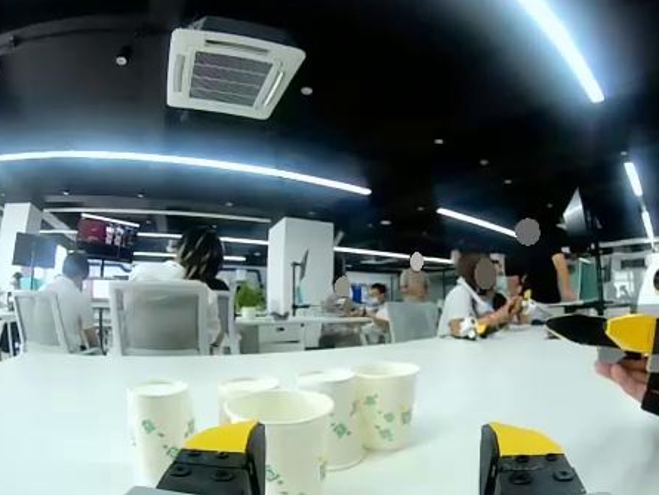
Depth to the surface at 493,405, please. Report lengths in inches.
Around 14.0 inches.

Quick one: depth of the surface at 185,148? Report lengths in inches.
Its depth is about 133.9 inches.

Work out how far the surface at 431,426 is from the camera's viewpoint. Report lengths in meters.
Depth: 0.313 meters.

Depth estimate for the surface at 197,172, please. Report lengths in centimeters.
Somewhere near 417.2 centimeters.

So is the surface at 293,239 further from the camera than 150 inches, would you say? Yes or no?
Yes.

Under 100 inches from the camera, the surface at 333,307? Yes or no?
No.

